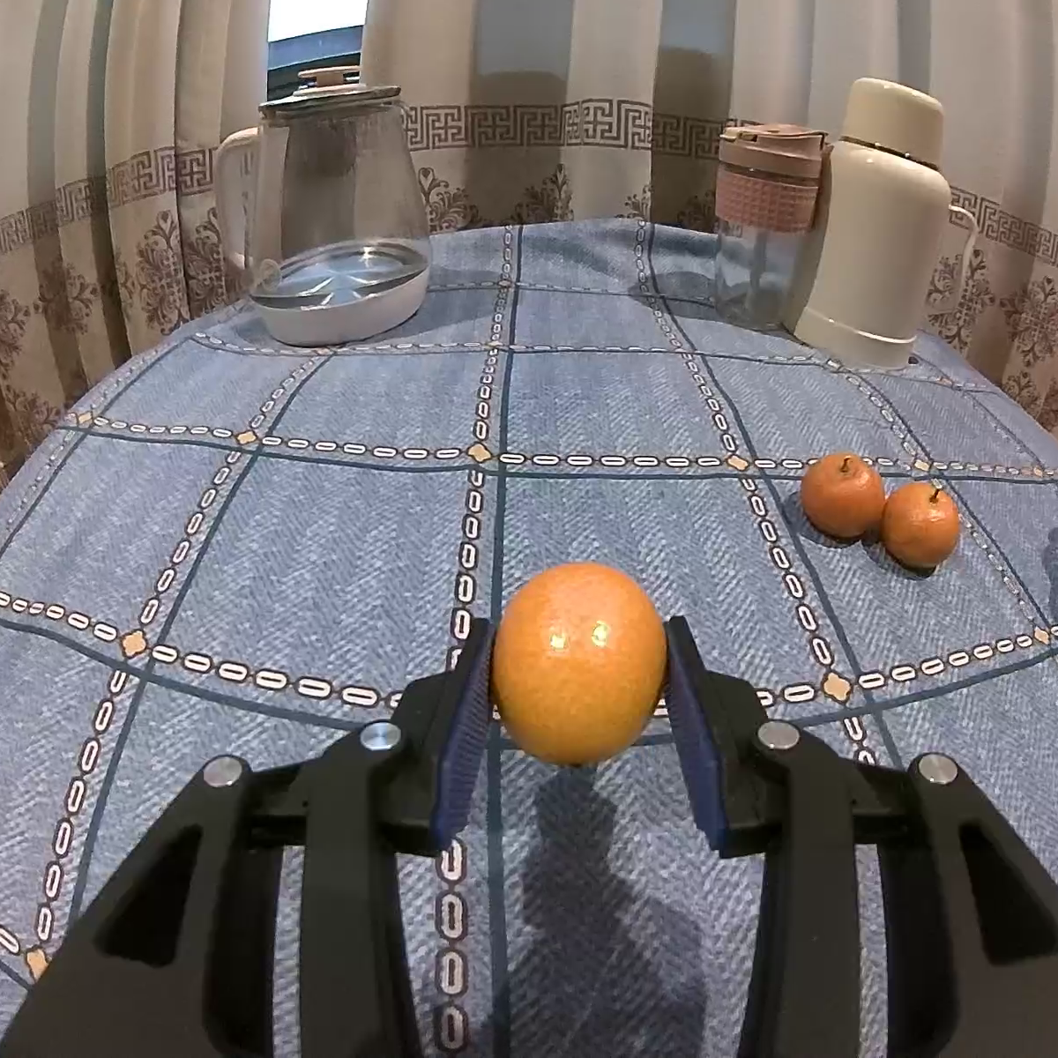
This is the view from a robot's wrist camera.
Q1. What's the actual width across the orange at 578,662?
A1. 1.4 inches

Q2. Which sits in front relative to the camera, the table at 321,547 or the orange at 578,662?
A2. the orange

